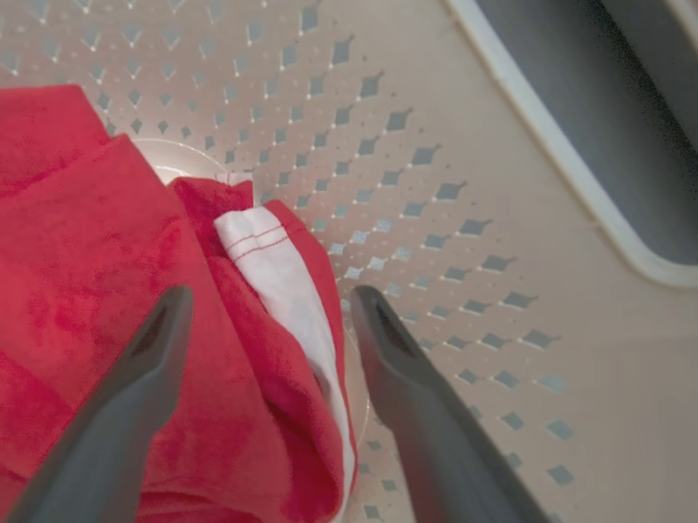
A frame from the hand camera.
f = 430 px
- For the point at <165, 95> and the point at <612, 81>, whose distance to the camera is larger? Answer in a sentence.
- The point at <612, 81> sits farther back.
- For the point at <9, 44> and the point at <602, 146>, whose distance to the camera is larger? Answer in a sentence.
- The point at <602, 146> sits farther back.
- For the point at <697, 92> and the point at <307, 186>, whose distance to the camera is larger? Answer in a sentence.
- The point at <697, 92> sits farther back.
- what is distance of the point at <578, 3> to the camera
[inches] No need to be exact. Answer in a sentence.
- I'd say 13 inches.
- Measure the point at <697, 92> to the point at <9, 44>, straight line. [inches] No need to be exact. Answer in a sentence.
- I get 14 inches.
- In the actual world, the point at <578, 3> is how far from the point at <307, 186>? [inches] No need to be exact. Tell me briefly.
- 11 inches
